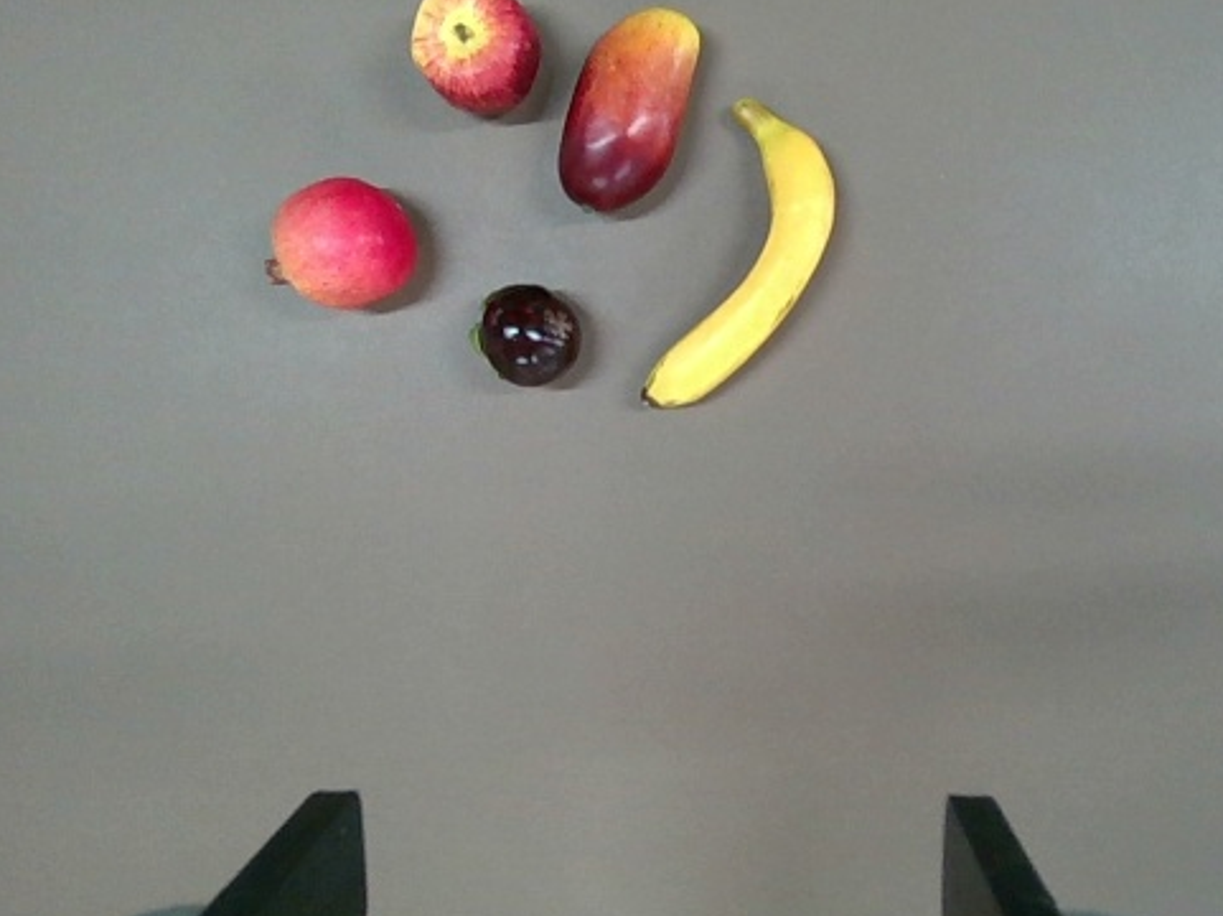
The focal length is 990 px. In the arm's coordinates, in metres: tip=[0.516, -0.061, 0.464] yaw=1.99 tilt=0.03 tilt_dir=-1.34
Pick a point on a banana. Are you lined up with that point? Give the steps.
Banana: pixel (733, 334)
Where the gripper would land: (720, 510)
Offset right in the image ~ 0.009 m
Offset up in the image ~ 0.110 m
Image right, in the arm's axes = (cos(yaw), sin(yaw)) = (cos(1.99), sin(1.99)) = (-0.407, 0.913)
Image up, in the arm's axes = (-sin(yaw), cos(yaw)) = (-0.913, -0.407)
Move = offset right * image right + offset up * image up = 0.009 * (-0.407, 0.913) + 0.110 * (-0.913, -0.407) = (-0.104, -0.037) m
Target = tip + move = (0.516, -0.061) + (-0.104, -0.037) = (0.412, -0.098) m
Distance to move = sqrt((-0.104)**2 + (-0.037)**2) = 0.110 m
Lined up (within 0.02 m)? 0.110 >= 0.02, so no
